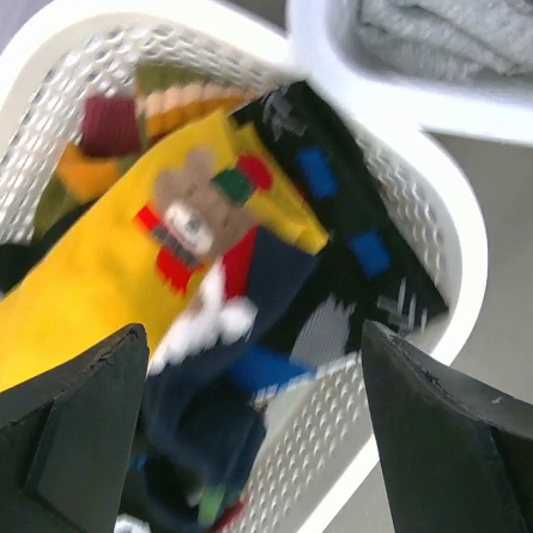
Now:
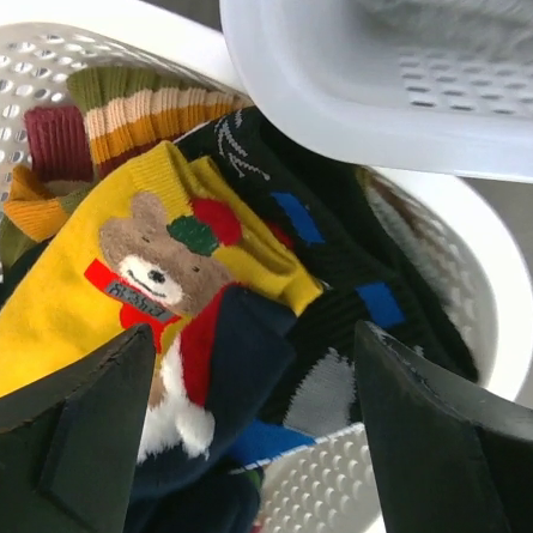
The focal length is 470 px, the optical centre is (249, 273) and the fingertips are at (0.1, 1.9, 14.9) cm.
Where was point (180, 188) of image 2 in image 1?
[228, 146]
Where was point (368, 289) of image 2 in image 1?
[362, 242]
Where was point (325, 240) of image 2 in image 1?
[336, 191]
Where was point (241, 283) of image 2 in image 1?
[266, 227]
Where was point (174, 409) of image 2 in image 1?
[211, 318]
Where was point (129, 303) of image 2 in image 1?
[167, 248]
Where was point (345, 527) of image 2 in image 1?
[339, 455]
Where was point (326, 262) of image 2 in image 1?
[334, 214]
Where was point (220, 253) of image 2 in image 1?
[252, 203]
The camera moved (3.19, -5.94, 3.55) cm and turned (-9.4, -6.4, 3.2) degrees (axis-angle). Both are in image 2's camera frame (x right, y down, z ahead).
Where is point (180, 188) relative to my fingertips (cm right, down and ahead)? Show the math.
Match in image 1: (228, 146)
Lens distortion: small
With the camera's turn undone = (228, 146) rotated by (9.4, 6.4, -3.2) degrees = (271, 58)
Disparity in y = 58 - 188 = -130 px
Pixels from centre = 58 - 273 = -215 px
Depth = (focal length · move down - pixels from centre · move ahead) / disparity = (470 · (-5.94) - (-215) · 3.55) / (-130) = (-2791.8 - (-763.25)) / (-130) = -2028.55 / (-130) = 15.6 cm
Right of the camera = (x - centre x) · depth / focal length = (180 - 249) · 15.6 / 470 = -2.3 cm
Down from the camera = (y - centre y) · depth / focal length = (188 - 273) · 15.6 / 470 = -2.8 cm
Offset = (right, down, depth) - fingertips = (-2.3, -2.8, 15.6) - (0.1, 1.9, 14.9) = (-2.4, -4.7, 0.7) cm
Is that point where the fingertips would close? no
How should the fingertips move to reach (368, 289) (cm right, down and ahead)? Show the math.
Match in image 1: (362, 242)
Lens distortion: small
With the camera's turn undone = (362, 242) rotated by (9.4, 6.4, -3.2) degrees = (419, 152)
Disparity in y = 152 - 289 = -137 px
Pixels from centre = 152 - 273 = -121 px
Depth = (focal length · move down - pixels from centre · move ahead) / disparity = (470 · (-5.94) - (-121) · 3.55) / (-137) = (-2791.8 - (-429.55)) / (-137) = -2362.25 / (-137) = 17.2 cm
Right of the camera = (x - centre x) · depth / focal length = (368 - 249) · 17.2 / 470 = 4.4 cm
Down from the camera = (y - centre y) · depth / focal length = (289 - 273) · 17.2 / 470 = 0.6 cm
Offset = (right, down, depth) - fingertips = (4.4, 0.6, 17.2) - (0.1, 1.9, 14.9) = (4.3, -1.3, 2.3) cm
Is that point where the fingertips would close? no
